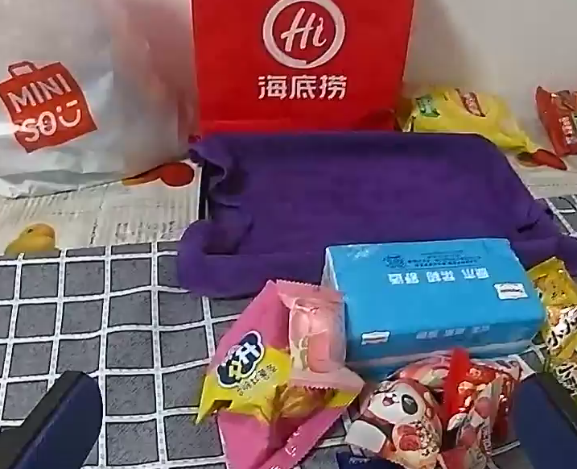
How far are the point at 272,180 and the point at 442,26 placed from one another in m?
0.329

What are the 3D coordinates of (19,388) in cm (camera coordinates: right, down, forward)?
(-20.6, 11.6, 32.5)

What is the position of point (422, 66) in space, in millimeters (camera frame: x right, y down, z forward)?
(185, -234, 646)

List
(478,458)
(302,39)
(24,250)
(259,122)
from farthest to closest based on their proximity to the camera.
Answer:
(259,122) → (302,39) → (24,250) → (478,458)

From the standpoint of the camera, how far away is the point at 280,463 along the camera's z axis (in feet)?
0.945

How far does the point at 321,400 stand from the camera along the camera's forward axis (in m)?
0.290

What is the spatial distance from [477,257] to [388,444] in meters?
0.173

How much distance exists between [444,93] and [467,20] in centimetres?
11.5

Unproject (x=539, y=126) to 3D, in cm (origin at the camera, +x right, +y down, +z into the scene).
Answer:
(39.1, -16.9, 69.1)

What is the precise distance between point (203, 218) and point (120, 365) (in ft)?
0.497

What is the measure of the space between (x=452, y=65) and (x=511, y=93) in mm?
118

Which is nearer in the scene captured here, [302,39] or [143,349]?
[143,349]

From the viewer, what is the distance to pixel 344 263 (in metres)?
0.359

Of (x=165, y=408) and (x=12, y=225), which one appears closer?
(x=165, y=408)

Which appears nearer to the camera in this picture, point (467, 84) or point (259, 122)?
point (259, 122)

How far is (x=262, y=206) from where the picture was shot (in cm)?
50.0

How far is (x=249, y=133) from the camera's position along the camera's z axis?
0.549 metres

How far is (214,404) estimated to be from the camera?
0.292 meters

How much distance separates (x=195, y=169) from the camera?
0.561m

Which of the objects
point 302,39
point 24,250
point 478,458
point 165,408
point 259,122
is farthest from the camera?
point 259,122

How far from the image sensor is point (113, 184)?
20.77 inches

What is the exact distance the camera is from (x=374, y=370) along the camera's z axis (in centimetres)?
34.3

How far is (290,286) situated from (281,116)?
290 millimetres
